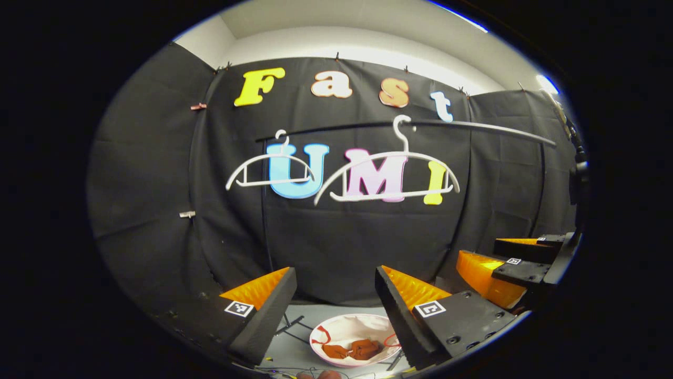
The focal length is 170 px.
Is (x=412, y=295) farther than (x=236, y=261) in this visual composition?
No

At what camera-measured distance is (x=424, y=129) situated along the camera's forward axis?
86.1 cm

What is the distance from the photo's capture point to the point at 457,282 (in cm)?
84.8

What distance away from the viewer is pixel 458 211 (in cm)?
95.0

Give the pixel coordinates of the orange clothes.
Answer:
[355, 352]

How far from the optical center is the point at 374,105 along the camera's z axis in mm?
836

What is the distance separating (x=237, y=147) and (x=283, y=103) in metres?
0.372

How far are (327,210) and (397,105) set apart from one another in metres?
0.830

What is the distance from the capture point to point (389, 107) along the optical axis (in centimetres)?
84.6

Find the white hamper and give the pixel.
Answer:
[337, 328]

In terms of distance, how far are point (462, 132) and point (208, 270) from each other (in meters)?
2.081

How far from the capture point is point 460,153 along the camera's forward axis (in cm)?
90.0

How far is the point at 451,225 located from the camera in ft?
3.156

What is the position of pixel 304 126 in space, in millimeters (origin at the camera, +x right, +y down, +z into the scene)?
(-168, -402, 812)

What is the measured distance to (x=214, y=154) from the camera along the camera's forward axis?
748 mm

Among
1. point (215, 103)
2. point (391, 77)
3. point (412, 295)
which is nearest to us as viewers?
point (412, 295)

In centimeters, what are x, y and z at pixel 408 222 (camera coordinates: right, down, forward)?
(42.3, 19.4, 90.5)

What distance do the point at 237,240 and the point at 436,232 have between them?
49.74 inches

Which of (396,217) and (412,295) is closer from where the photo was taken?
(412,295)
